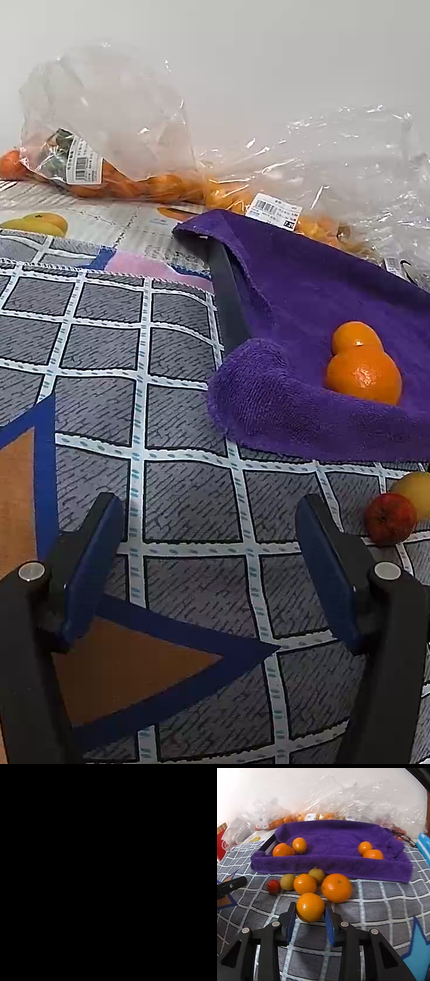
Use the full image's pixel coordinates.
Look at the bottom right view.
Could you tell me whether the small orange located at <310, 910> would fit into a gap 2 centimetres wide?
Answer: no
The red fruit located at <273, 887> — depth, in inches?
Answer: 5.9 inches
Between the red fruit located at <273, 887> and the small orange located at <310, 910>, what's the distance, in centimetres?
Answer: 8.0 centimetres
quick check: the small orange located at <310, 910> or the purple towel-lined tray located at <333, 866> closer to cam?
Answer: the small orange
